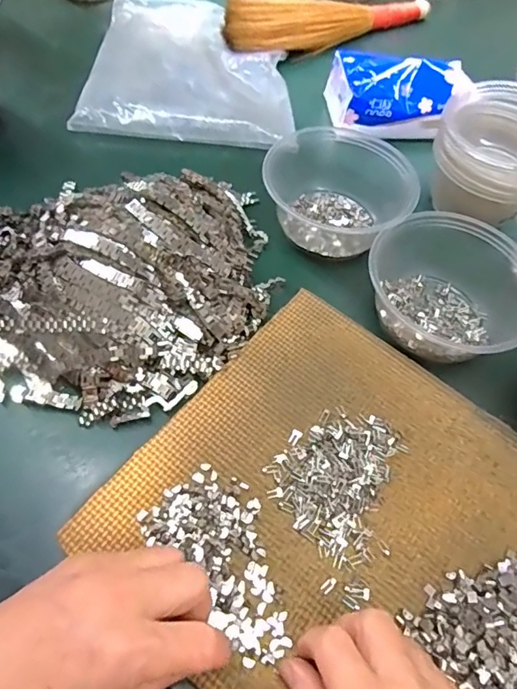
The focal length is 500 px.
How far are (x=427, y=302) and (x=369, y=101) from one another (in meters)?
0.231

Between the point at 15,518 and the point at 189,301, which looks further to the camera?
the point at 189,301

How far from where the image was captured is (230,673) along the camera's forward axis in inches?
11.04

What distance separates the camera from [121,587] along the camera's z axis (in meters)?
0.242

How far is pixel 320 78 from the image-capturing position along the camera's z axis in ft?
2.055

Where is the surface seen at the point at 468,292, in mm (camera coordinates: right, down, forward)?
(190, -47, 447)

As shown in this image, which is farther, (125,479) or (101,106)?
(101,106)

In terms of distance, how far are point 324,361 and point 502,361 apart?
140 mm

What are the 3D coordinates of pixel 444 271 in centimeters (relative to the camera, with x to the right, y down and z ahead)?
(17.3, -6.8, 45.7)

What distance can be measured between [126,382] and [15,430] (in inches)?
3.23

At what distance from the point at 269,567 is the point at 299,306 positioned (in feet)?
0.673

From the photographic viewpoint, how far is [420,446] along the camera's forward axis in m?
0.365

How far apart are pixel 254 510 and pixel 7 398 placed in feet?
0.635

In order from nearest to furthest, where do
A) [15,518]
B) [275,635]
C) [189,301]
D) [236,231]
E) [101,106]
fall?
[275,635] → [15,518] → [189,301] → [236,231] → [101,106]

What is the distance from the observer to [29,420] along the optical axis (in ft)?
1.172

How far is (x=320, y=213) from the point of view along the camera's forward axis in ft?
1.577

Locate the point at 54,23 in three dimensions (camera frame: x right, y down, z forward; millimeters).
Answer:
(-260, -410, 628)

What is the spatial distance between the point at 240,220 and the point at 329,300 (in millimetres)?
110

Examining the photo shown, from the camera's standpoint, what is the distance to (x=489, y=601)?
0.988 feet

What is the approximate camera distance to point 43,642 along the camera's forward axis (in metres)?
0.220

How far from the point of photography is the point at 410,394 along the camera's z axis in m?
0.386

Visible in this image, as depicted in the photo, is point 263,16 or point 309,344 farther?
point 263,16

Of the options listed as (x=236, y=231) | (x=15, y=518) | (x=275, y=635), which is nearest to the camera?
(x=275, y=635)
